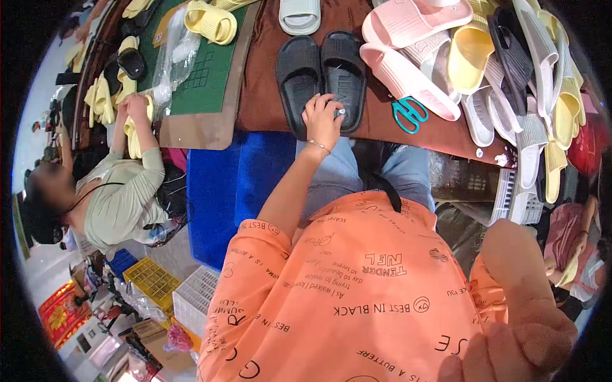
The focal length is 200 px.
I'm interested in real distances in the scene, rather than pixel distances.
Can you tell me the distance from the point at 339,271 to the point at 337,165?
11.45 inches

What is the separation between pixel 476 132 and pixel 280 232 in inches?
20.51

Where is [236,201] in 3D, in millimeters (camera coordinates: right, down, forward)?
(-457, 45, 1092)

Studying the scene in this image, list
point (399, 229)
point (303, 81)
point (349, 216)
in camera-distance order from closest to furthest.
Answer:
point (399, 229), point (349, 216), point (303, 81)

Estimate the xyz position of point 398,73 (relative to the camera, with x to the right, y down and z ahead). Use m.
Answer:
(0.155, -0.222, 0.288)

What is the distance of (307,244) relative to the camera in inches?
11.37

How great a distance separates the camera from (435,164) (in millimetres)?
824

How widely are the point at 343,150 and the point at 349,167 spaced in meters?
0.048

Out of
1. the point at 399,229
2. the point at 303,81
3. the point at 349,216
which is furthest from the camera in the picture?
the point at 303,81

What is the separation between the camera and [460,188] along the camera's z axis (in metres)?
0.820

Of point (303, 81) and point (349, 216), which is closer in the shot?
point (349, 216)

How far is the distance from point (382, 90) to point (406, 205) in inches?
10.91

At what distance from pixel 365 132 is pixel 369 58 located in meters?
0.177

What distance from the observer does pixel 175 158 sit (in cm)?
64.2

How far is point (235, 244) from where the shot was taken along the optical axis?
286 mm

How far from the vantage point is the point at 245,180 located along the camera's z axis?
43.64 inches

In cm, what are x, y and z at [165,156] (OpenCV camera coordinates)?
(-62.2, -15.5, 64.0)

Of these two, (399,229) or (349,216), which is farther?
(349,216)

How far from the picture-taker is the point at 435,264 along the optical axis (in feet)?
0.667

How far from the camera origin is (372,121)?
0.428m

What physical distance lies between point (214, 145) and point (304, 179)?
12.21 inches

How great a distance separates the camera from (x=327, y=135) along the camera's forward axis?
1.228 feet
